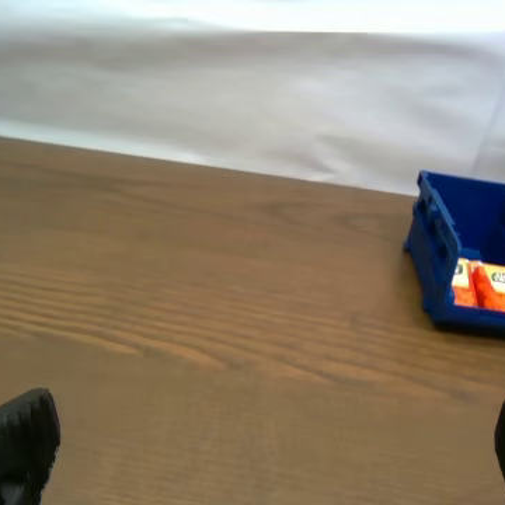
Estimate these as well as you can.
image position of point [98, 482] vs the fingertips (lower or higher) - lower
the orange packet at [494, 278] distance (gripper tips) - 34.6 centimeters
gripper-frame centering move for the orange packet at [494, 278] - 17.4 centimeters to the right and 11.6 centimeters down
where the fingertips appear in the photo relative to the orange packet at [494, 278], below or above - below
